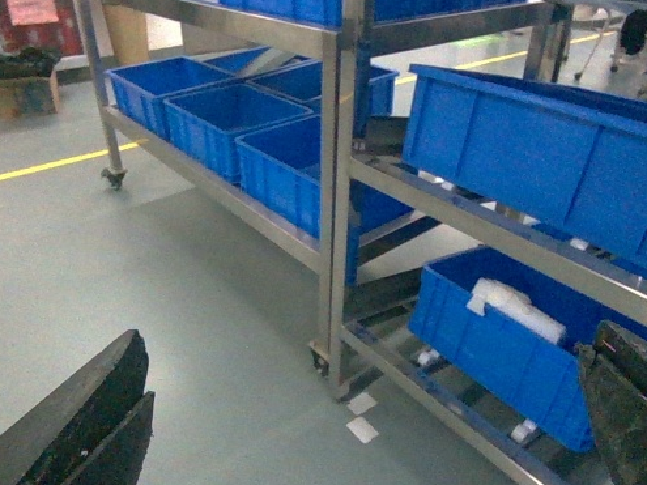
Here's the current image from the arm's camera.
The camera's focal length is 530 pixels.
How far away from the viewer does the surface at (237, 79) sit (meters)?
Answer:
~1.950 m
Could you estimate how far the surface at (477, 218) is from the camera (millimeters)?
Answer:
~807 mm
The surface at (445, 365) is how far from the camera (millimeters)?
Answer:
~1169 mm
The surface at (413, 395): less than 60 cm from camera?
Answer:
no
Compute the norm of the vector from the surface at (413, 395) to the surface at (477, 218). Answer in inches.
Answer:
~17.5 in
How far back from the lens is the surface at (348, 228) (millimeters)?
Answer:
~1083 mm
